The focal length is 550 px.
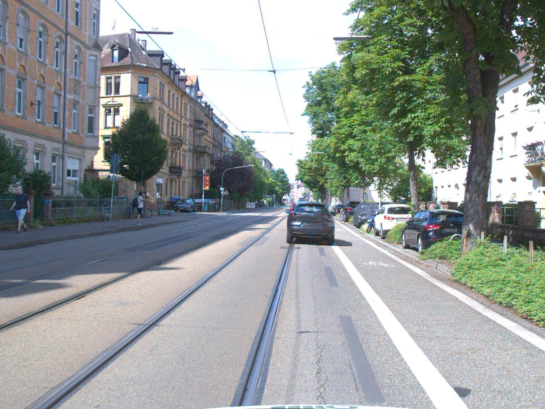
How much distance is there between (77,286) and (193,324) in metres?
3.65

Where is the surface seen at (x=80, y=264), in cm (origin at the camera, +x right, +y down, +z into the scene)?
(-433, 128, 1253)

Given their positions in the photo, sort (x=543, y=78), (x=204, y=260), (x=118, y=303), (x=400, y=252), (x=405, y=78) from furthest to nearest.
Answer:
(x=405, y=78) → (x=400, y=252) → (x=543, y=78) → (x=204, y=260) → (x=118, y=303)

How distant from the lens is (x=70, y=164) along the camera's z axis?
41592 mm

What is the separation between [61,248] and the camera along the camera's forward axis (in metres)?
16.8

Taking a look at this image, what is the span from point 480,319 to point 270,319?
2.94 metres

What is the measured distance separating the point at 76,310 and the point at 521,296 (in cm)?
677

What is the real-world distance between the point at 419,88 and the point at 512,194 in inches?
806

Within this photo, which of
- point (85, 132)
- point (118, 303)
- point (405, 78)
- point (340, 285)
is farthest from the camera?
point (85, 132)

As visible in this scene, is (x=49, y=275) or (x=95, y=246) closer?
(x=49, y=275)

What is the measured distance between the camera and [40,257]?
13812mm

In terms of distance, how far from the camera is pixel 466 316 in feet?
25.2

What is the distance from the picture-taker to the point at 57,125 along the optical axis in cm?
3953

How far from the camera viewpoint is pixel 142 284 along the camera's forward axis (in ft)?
31.7

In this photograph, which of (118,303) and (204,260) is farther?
(204,260)

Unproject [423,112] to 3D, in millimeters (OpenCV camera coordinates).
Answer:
(5821, -3380, 21079)

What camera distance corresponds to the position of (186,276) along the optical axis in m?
10.8

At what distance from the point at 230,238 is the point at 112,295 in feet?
42.7

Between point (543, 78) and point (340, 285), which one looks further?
point (543, 78)

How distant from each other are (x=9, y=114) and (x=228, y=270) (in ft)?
85.6

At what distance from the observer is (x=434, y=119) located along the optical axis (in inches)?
809

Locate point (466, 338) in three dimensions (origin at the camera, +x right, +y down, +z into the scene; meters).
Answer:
(2.26, 1.49, 6.38)

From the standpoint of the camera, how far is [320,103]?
54.4 metres
